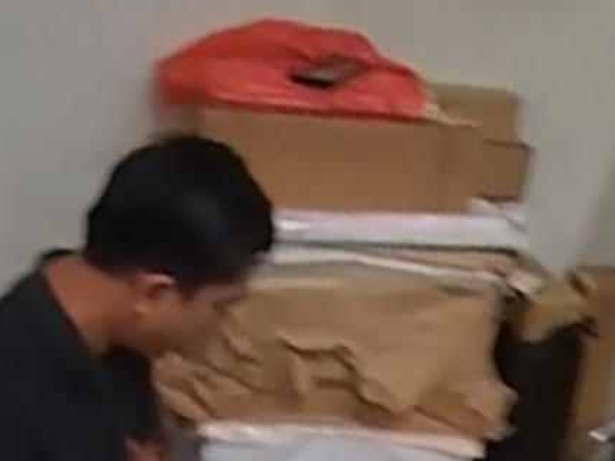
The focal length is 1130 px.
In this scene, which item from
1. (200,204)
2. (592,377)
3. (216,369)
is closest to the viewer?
(200,204)

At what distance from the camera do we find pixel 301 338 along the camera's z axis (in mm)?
1713

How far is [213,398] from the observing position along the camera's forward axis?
1794 mm

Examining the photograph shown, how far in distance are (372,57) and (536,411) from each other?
0.657 meters

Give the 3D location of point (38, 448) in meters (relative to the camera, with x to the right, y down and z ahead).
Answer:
(-0.286, 0.232, 1.197)

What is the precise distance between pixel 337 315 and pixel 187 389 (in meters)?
0.271

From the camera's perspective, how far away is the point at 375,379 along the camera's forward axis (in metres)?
1.785

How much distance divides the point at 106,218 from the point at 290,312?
56.7cm

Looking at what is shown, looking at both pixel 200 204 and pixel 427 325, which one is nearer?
pixel 200 204

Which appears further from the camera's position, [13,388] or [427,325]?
[427,325]

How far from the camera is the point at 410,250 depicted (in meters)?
1.714

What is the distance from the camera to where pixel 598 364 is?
2108mm

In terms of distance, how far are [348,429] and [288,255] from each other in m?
0.345

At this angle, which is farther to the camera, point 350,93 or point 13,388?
point 350,93

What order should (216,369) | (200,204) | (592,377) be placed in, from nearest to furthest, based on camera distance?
1. (200,204)
2. (216,369)
3. (592,377)

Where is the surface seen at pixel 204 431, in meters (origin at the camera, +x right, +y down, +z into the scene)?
(-0.164, 0.321, 1.805)

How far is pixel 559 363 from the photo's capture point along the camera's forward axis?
192.5 cm

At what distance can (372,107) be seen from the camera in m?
1.817

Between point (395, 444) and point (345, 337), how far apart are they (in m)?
0.234

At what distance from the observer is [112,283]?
1.166 meters

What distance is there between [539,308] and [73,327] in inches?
36.16

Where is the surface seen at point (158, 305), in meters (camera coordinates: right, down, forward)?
(-0.157, 0.079, 1.189)

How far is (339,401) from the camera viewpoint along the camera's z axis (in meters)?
1.793
